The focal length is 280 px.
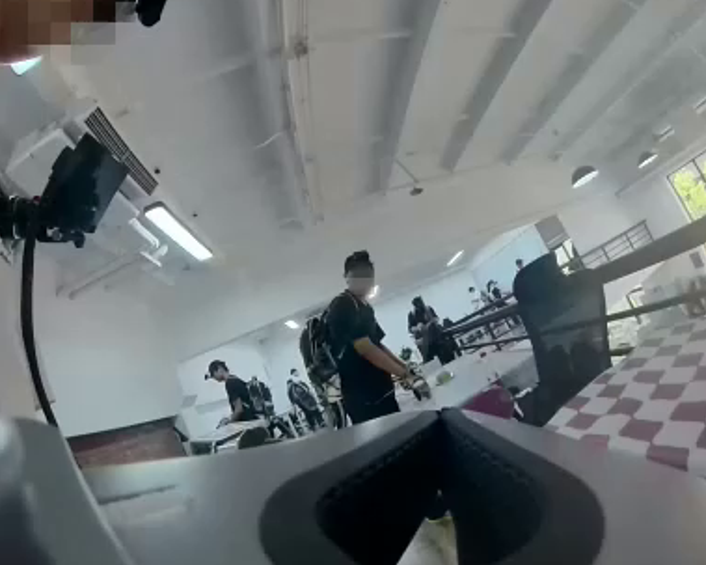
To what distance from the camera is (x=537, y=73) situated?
9.473 feet

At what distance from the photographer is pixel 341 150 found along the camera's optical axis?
3.694 metres

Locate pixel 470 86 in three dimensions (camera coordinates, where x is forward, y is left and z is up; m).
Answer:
(3.155, -1.432, 2.717)

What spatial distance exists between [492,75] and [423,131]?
1270mm

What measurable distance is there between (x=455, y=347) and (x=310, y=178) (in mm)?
2801

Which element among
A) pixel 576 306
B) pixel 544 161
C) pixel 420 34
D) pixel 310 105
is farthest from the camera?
pixel 544 161

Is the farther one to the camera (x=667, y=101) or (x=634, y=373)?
(x=667, y=101)

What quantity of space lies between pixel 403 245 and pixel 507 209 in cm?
212.8

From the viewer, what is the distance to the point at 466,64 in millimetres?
2800

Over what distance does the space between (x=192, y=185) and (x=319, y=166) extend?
1598 mm

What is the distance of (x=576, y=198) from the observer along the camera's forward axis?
450.3 cm

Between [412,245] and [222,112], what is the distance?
3.274 m

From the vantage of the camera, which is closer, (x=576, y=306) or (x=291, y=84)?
(x=576, y=306)

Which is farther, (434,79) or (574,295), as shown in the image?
(434,79)

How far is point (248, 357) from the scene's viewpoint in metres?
5.162

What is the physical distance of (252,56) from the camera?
6.923 feet

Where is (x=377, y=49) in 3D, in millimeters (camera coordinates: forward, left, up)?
(2450, -92, 2380)

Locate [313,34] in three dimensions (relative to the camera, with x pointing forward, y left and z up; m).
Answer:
(2.128, 0.500, 2.175)

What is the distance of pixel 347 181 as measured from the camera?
4331 mm

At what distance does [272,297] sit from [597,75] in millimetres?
6398

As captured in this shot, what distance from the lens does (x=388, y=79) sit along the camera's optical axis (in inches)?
112.45

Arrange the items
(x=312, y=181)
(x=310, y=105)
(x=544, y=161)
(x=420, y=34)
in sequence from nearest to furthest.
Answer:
(x=420, y=34)
(x=310, y=105)
(x=312, y=181)
(x=544, y=161)

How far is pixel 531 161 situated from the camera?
186.46 inches
